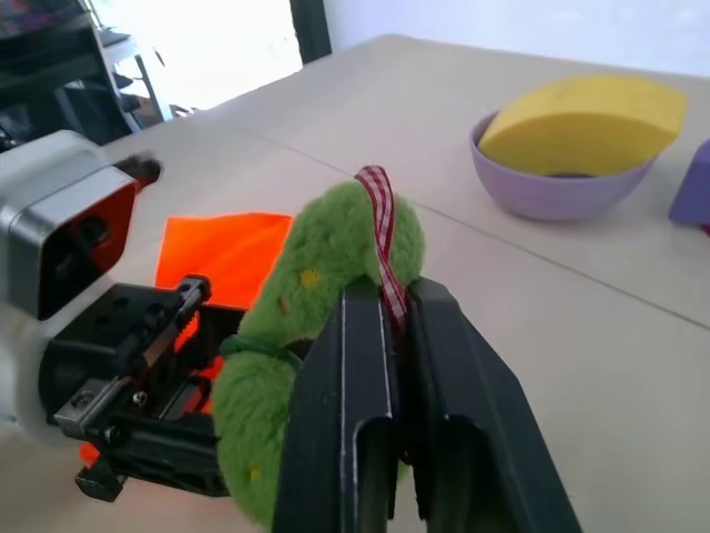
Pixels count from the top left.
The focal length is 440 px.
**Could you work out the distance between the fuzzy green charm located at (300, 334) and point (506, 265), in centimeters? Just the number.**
24.3

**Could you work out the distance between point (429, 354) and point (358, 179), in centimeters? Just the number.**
4.5

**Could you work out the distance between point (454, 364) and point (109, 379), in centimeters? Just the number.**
12.2

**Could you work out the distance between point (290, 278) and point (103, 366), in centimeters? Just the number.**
7.9

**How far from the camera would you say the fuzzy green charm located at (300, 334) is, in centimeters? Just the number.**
10.9

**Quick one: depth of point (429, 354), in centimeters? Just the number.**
6.7

